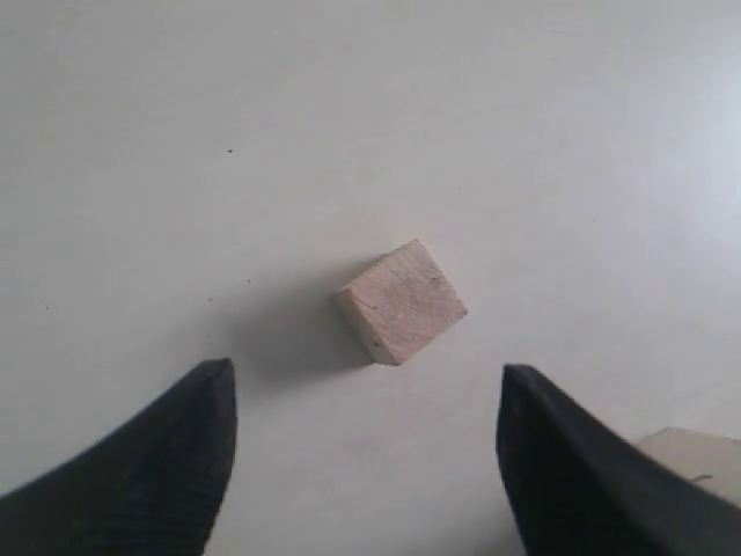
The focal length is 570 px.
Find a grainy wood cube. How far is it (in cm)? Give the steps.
Location: (402, 301)
Edge pixels: (373, 266), (427, 344)
Size in pixels = sqrt((427 - 373)**2 + (344 - 266)**2) = 95 px
True size ~ 3.9 cm
Depth = focal length * true size / size in pixels = 570 * 3.9 / 95 = 23.4 cm
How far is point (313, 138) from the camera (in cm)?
27.9
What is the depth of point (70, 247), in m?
0.246
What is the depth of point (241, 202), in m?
0.266
